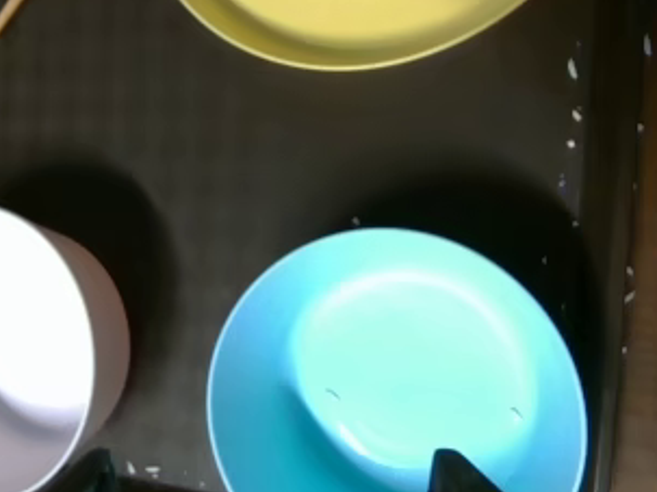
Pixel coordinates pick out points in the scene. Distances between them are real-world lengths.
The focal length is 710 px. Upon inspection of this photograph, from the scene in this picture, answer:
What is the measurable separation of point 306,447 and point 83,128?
0.551 ft

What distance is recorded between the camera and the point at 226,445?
240 millimetres

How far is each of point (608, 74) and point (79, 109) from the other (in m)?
0.214

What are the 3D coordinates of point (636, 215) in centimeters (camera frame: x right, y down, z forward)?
(10.3, -1.0, 24.8)

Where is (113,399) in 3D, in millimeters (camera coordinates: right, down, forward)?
(-90, 64, 287)

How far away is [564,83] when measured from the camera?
0.832 feet

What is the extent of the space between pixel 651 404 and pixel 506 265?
0.217ft

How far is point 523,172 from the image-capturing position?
25.7 cm

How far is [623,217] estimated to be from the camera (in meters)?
0.249

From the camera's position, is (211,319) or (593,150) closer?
(593,150)

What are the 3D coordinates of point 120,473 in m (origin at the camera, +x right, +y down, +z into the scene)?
(-0.092, 0.100, 0.301)

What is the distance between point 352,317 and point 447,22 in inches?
4.48

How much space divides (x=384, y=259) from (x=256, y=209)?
0.063 meters

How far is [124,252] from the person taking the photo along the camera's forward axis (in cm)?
30.0

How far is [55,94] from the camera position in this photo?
31.0 cm

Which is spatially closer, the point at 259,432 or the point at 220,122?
the point at 259,432

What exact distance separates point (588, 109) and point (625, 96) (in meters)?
0.012

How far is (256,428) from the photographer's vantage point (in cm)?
25.4

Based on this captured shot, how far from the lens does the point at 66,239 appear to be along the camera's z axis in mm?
293

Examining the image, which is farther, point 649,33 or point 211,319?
point 211,319

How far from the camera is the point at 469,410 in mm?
259
